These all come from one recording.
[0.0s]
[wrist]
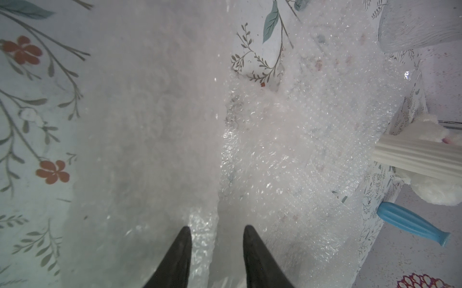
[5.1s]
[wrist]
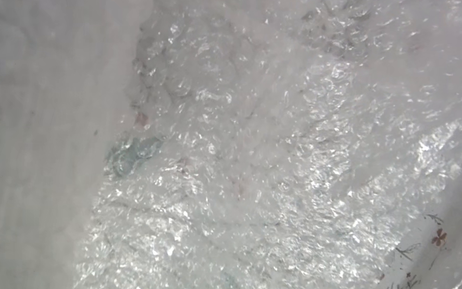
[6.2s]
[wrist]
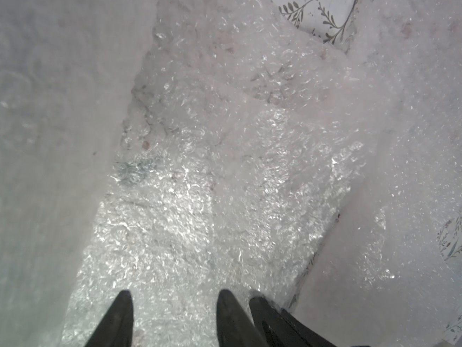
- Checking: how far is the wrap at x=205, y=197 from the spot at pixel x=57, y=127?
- Roughly 10.5 cm.
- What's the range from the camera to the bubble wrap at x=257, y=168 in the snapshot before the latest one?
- Roughly 17.7 cm.
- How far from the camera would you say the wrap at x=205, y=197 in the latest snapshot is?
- Roughly 17.4 cm.
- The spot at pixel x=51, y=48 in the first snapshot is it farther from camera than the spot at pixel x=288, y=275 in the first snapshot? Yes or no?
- No.
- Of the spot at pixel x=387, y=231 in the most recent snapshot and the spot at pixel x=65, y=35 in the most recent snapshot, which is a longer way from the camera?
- The spot at pixel x=387, y=231 in the most recent snapshot.
